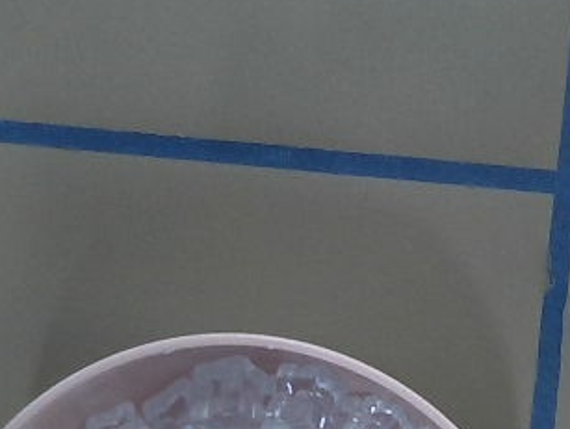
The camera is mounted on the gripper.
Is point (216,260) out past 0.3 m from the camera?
yes
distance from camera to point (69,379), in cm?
28
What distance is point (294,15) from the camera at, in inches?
14
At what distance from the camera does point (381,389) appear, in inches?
11
